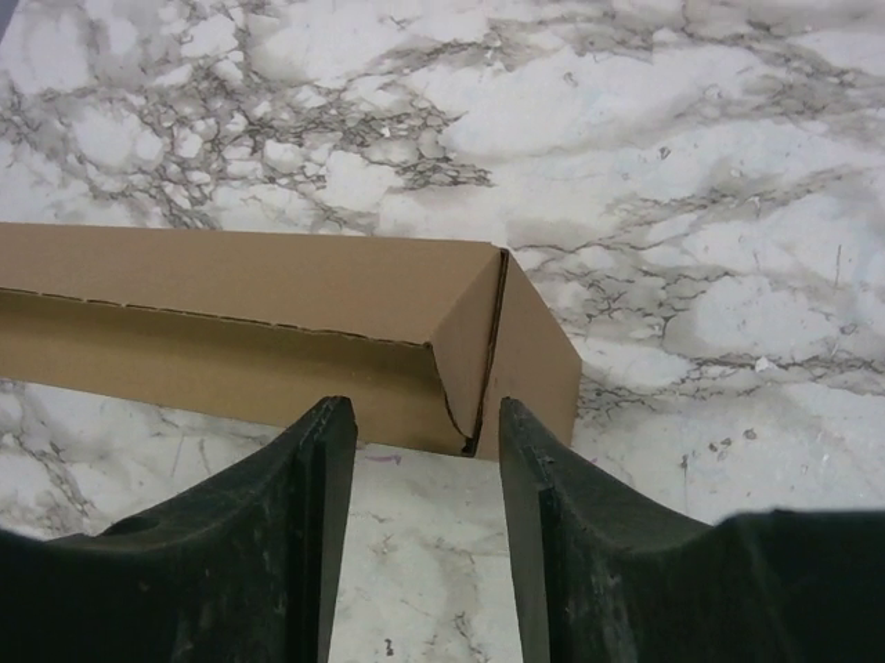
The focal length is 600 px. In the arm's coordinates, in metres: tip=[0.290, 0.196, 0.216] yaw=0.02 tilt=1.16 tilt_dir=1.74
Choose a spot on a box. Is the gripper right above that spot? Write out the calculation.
Box: pixel (138, 332)
Where the gripper would land: (450, 420)
Gap right in the picture ≈ -0.116 m
Gap up in the picture ≈ 0.036 m
Picture right, in the arm's axes = (cos(yaw), sin(yaw)) = (cos(0.02), sin(0.02)) = (1.000, 0.020)
Picture up, in the arm's axes = (-sin(yaw), cos(yaw)) = (-0.020, 1.000)
Move = gap right × picture right + gap up × picture up = -0.116 × (1.000, 0.020) + 0.036 × (-0.020, 1.000) = (-0.117, 0.034) m
Goal = tip + move = (0.290, 0.196) + (-0.117, 0.034) = (0.173, 0.230) m
Distance to move = √((-0.117)² + 0.034²) = 0.122 m
Lined up (within 0.02 m)? 0.122 ≥ 0.02, so no
